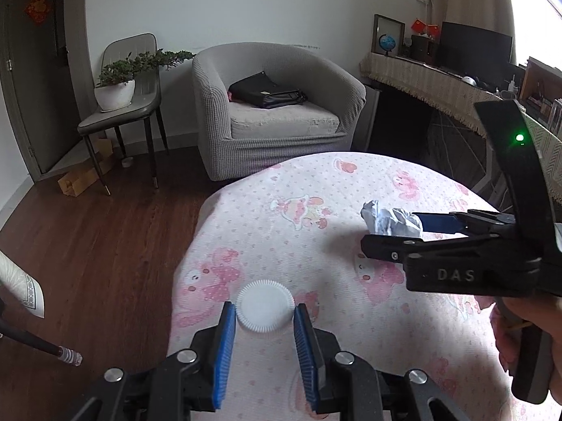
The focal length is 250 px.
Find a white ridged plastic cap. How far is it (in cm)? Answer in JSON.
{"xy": [265, 307], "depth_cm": 12.7}
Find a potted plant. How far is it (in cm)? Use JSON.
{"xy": [119, 84], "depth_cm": 84.3}
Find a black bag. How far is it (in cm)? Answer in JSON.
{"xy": [266, 92], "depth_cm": 100.1}
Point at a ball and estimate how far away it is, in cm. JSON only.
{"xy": [390, 219], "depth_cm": 18.9}
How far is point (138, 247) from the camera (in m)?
0.909
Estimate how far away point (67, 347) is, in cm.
59.8
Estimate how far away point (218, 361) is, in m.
0.075
